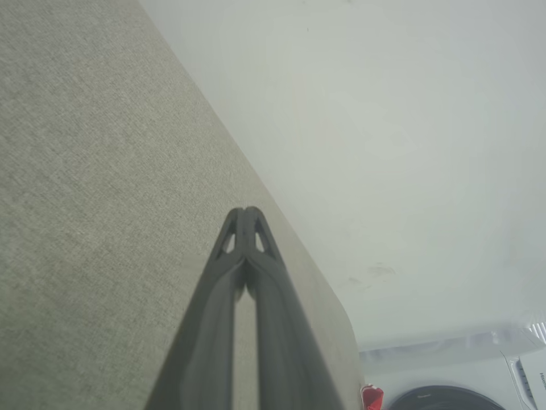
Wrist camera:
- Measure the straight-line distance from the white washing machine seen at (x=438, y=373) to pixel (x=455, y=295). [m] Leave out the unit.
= 0.329
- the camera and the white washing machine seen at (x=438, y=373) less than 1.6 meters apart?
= yes
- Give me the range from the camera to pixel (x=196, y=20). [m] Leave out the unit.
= 0.481
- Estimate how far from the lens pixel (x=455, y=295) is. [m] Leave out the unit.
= 0.949
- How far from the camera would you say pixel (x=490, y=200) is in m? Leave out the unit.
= 0.721
